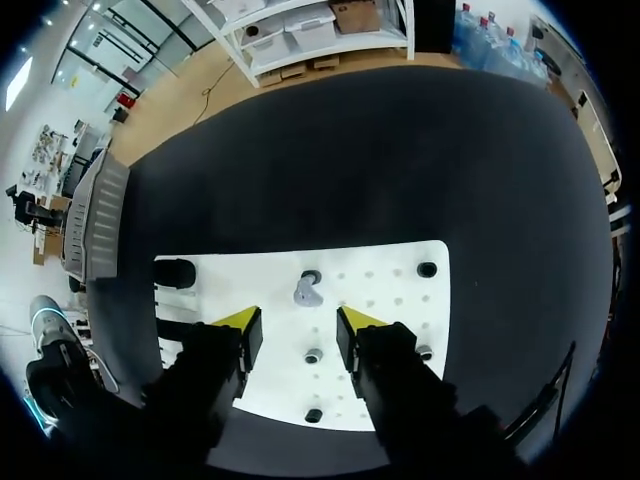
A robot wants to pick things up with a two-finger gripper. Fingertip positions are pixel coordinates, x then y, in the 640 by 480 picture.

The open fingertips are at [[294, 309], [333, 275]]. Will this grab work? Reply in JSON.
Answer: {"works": true}

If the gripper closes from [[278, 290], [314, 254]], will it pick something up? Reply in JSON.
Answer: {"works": false, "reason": "slips"}

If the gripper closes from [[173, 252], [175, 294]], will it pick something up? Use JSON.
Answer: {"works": true}

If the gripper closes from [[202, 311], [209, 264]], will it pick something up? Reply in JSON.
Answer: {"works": false, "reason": "misses"}

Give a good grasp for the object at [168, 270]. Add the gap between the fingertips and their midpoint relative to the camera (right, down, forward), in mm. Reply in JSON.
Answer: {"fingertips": [[178, 297], [179, 249]], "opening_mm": 49, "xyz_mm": [-131, 41, 185]}

